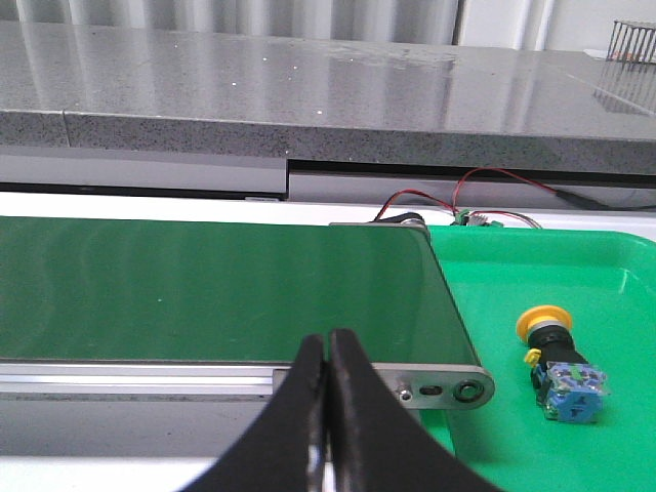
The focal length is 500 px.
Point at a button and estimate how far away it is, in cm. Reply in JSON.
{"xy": [559, 360], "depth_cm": 32.2}
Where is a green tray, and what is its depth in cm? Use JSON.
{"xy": [574, 265], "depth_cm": 47.1}
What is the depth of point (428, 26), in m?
1.079
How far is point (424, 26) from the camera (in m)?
1.079
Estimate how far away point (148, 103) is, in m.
0.565
